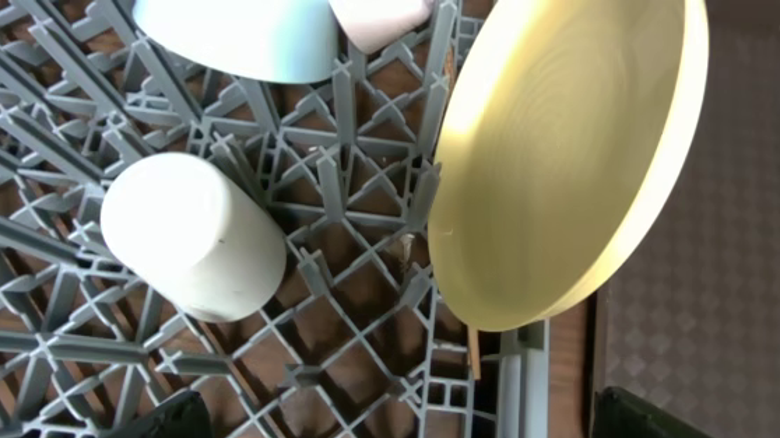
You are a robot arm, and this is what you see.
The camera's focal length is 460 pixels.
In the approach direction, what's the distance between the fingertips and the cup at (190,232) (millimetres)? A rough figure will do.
108 mm

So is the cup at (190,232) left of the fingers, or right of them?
left

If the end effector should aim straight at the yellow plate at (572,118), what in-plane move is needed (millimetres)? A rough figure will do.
81 mm to the right; 36 mm up

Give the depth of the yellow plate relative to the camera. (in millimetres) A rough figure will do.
208 mm

